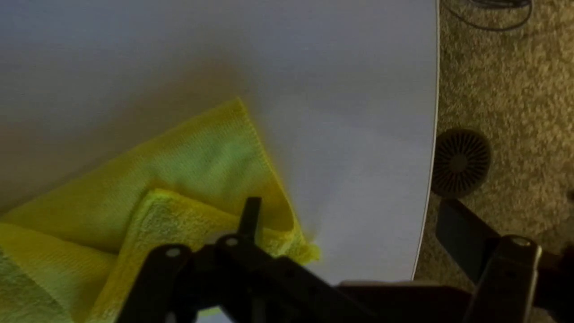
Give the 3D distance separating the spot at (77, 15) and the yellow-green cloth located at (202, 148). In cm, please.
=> 9.7 cm
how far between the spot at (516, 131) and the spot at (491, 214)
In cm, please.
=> 28.0 cm
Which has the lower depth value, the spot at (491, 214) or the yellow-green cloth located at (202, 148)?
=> the yellow-green cloth located at (202, 148)
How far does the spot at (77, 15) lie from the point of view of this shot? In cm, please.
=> 17.8 cm
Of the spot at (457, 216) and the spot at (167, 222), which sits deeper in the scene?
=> the spot at (167, 222)
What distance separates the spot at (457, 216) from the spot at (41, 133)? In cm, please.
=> 22.2 cm
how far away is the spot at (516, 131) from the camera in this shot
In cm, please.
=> 102.0 cm
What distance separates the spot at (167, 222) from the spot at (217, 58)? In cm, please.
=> 9.8 cm
